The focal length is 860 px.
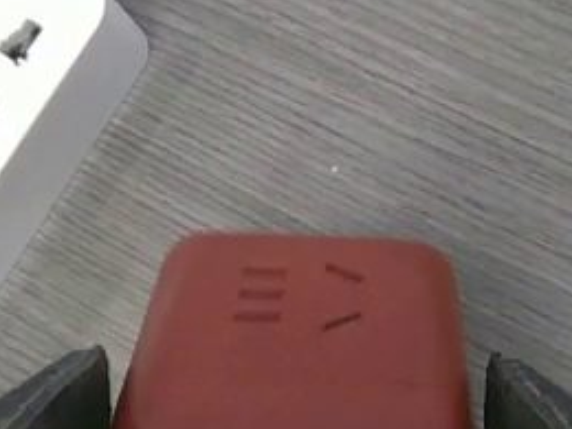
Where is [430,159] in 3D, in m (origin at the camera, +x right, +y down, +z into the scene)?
(0.034, -0.013, 0.206)

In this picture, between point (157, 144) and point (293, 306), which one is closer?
point (293, 306)

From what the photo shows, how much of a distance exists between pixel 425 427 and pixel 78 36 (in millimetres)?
119

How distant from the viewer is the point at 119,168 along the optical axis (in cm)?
21.7

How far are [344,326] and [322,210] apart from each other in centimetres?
7.5

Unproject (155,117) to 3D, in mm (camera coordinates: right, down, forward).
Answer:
(-32, -24, 218)

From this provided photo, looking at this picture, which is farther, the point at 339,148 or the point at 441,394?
the point at 339,148

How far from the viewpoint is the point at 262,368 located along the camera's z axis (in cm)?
12.8

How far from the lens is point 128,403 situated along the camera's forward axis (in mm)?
126

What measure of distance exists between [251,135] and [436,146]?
4.5 centimetres

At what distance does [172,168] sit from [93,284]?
0.113ft

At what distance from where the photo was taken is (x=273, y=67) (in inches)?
8.49

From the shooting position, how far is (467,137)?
0.205m

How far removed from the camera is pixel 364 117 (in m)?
0.210

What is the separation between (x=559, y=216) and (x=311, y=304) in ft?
0.281

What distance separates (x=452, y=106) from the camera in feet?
0.680

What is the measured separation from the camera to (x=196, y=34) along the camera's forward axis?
0.723 ft

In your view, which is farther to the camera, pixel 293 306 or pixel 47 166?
pixel 47 166

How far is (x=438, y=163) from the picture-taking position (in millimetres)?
205

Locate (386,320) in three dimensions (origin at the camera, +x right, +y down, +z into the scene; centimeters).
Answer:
(1.6, 1.7, 13.6)

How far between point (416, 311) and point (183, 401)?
0.040 m
